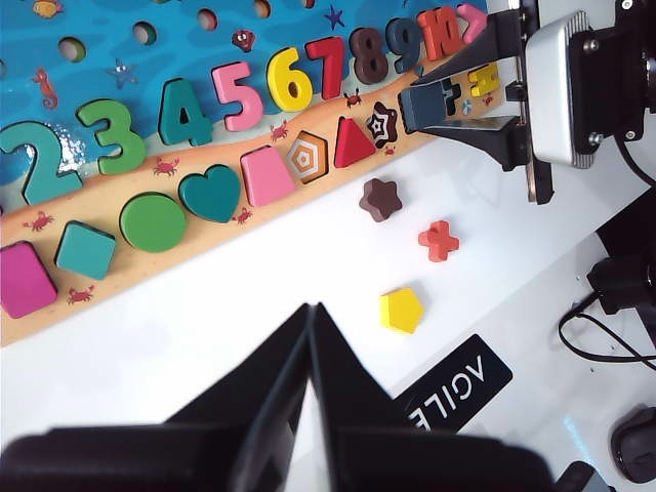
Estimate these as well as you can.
Q1. How far from the camera would you say the yellow pentagon @ (401, 309) is in millimeters?
A1. 331 mm

Q2. Distance of the surface at (93, 358) from the lens in millimeters?
A2. 242 mm

Q3. From this vantage point, how far off is the surface at (620, 121) in millimeters?
A3. 252 mm

Q4. Which is farther from the spot the photo was taken from, the surface at (517, 83) or the surface at (460, 39)?
A4. the surface at (460, 39)

Q5. Depth estimate for the surface at (359, 260), please. Answer in millimeters.
A5. 333 mm

Q6. Along the viewing direction, how far away is the surface at (555, 286) in millimeters?
A6. 502 mm

